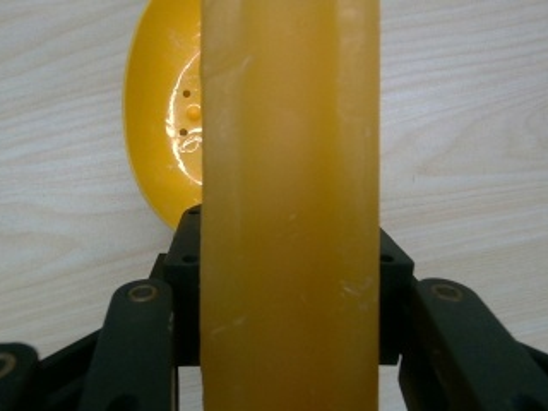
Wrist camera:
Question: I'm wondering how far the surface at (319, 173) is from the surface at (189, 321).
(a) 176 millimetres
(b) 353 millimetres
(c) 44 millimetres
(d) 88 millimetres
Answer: (c) 44 millimetres

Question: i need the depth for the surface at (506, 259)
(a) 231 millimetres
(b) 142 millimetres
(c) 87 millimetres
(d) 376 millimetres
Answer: (a) 231 millimetres

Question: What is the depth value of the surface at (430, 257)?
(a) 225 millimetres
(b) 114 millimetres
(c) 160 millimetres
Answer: (a) 225 millimetres

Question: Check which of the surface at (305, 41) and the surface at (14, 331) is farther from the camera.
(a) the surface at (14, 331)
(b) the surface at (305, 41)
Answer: (a) the surface at (14, 331)

